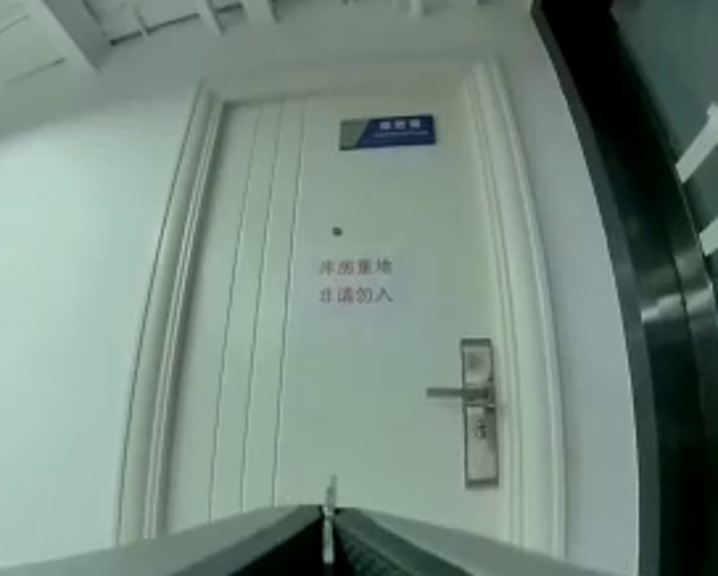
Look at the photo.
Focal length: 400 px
How far into the scene is the lock at <473, 413>, counting from the camera?
a) 238.7 cm
b) 86.5 cm
c) 143.7 cm
Answer: b) 86.5 cm
How far into the scene is the spot at <560, 64>, counting from the camera?
a) 332.3 cm
b) 114.1 cm
c) 66.9 cm
d) 194.8 cm
Answer: b) 114.1 cm
How far into the scene is the spot at <502, 59>, counting from the camera?
a) 124.1 cm
b) 389.8 cm
c) 220.0 cm
Answer: a) 124.1 cm
How far into the scene is the spot at <80, 273>, counting from the camera?
a) 53.2 cm
b) 12.6 cm
c) 25.9 cm
d) 109.4 cm
Answer: d) 109.4 cm
